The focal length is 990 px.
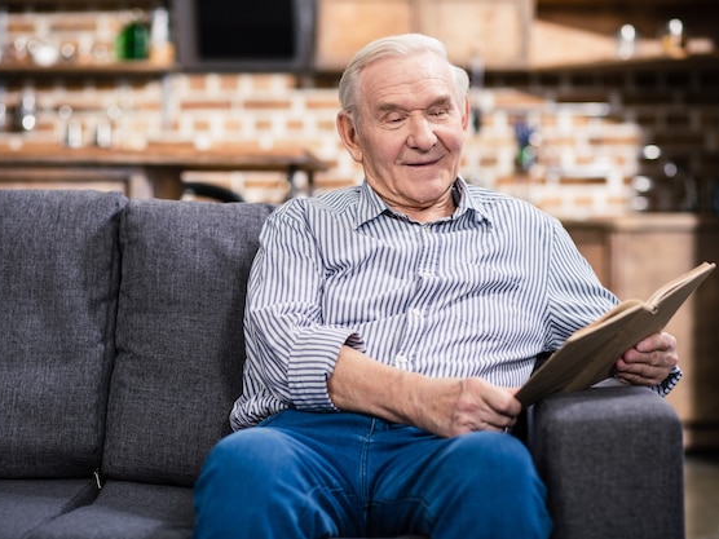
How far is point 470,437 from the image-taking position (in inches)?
56.4

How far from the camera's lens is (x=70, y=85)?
513 cm

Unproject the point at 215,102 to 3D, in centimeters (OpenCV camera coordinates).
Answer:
(-73, -85, 503)

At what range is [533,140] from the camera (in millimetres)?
4841

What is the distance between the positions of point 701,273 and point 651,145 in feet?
10.9

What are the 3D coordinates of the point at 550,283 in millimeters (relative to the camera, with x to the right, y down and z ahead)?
(364, 27, 1888)

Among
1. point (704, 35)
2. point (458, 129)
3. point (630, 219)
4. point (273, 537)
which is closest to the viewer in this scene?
point (273, 537)

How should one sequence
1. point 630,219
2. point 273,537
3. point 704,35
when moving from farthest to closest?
1. point 704,35
2. point 630,219
3. point 273,537

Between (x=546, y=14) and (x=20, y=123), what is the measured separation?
2.71 m

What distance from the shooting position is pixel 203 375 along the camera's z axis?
1875 mm

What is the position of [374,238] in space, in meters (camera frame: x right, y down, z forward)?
(0.03, -0.06, 1.83)

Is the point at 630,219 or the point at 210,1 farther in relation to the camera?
the point at 210,1

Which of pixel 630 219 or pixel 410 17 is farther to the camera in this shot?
pixel 410 17

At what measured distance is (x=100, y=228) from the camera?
1988mm

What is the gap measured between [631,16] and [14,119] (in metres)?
3.14

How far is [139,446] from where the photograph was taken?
1.86 metres

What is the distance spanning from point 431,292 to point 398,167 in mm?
273

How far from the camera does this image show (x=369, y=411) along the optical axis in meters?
1.58

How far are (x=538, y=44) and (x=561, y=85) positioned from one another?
0.23 m

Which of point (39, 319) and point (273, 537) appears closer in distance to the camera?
point (273, 537)

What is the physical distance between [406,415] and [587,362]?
292 mm

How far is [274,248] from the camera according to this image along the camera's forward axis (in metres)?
1.80

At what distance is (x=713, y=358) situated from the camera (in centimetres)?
394
